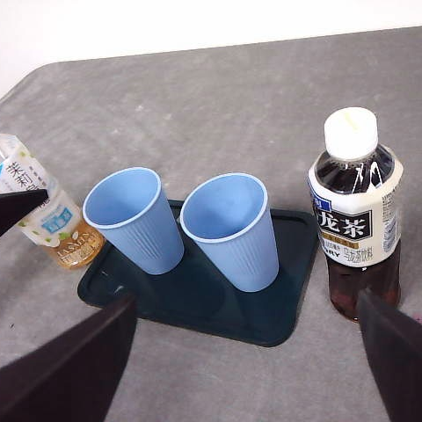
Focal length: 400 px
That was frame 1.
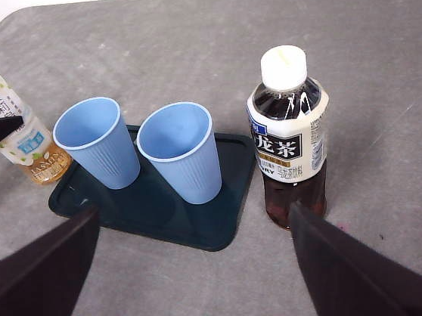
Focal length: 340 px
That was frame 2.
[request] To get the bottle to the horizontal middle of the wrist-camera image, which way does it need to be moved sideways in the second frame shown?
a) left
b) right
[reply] a) left
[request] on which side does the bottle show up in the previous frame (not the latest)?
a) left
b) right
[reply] b) right
